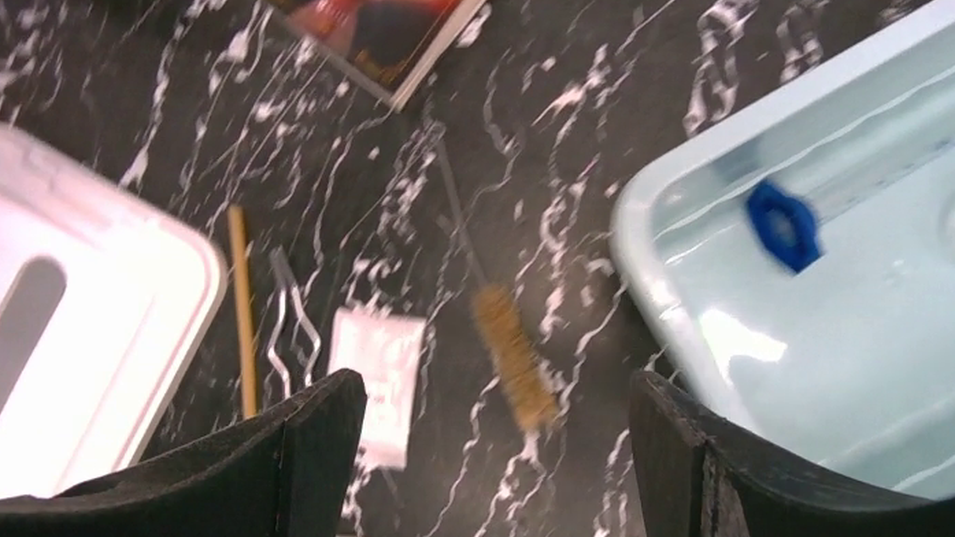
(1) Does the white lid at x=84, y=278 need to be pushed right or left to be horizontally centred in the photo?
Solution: right
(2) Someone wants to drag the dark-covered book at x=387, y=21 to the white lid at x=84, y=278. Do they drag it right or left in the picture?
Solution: left
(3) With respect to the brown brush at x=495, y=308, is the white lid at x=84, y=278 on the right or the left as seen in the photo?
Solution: left
